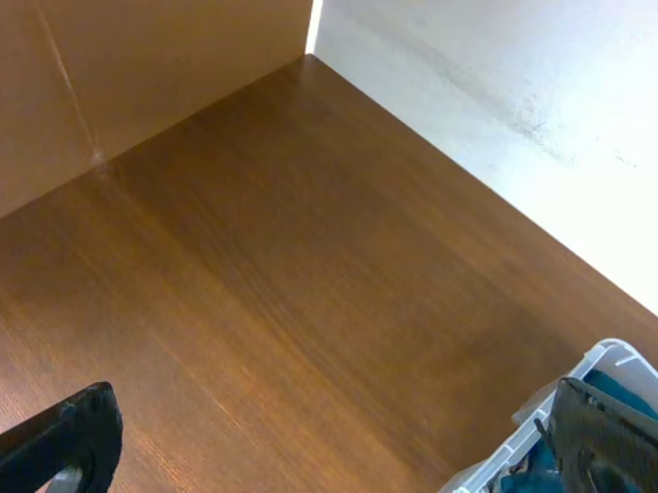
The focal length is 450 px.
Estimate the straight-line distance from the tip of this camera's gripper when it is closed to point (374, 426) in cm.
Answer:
44.5

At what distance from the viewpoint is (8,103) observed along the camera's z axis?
1.554ft

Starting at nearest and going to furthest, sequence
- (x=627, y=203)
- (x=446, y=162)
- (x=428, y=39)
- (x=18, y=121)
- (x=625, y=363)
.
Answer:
(x=625, y=363) < (x=18, y=121) < (x=627, y=203) < (x=428, y=39) < (x=446, y=162)

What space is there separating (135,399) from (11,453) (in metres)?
0.46

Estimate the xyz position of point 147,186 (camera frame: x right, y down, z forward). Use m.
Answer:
(-0.249, -0.082, 0.616)

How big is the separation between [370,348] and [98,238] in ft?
1.21

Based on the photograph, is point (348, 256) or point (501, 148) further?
point (501, 148)

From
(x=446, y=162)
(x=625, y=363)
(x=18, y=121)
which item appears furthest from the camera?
(x=446, y=162)

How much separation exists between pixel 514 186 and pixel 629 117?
7.60 inches

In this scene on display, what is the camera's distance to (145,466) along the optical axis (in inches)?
17.68

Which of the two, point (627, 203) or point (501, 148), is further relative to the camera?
point (501, 148)

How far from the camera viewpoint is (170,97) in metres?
0.64

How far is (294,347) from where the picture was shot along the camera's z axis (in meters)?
0.54

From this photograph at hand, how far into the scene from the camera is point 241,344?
0.53m

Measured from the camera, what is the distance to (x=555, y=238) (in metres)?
0.69

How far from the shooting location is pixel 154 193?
24.14 inches

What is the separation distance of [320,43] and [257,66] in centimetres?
13.6

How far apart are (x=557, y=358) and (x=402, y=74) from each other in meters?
0.48

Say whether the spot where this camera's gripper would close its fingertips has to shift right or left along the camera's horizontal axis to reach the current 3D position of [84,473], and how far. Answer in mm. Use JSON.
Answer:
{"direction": "left", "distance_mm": 48}

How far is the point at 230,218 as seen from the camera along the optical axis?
61.2 cm

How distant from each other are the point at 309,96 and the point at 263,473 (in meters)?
0.58

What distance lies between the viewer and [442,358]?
557 millimetres

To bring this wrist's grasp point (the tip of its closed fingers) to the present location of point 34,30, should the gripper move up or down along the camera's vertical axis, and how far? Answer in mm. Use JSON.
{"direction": "up", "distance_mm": 249}

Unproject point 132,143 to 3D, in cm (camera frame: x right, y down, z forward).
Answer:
(-28.1, -14.8, 64.2)

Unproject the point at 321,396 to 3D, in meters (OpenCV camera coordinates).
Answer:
(-0.008, 0.172, 0.510)

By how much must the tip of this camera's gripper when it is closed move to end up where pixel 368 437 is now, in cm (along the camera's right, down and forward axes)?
(4.2, 18.0, 40.1)

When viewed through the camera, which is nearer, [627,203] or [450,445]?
[450,445]
